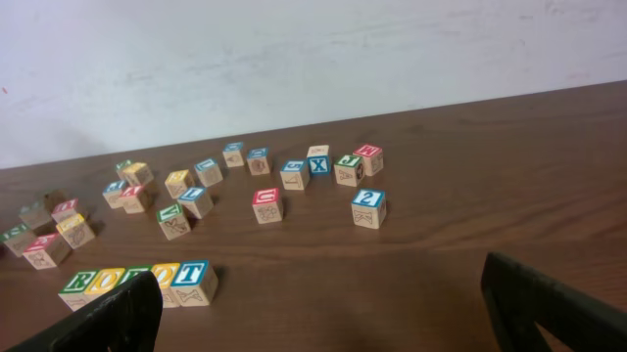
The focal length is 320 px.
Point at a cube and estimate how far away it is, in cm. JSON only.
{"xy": [295, 171], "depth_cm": 42.4}
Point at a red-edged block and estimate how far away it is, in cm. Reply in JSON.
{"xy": [266, 196], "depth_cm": 38.7}
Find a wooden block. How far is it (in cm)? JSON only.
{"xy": [368, 206], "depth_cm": 33.4}
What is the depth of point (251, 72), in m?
0.581
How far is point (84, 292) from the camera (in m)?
0.303
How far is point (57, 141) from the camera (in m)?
0.690
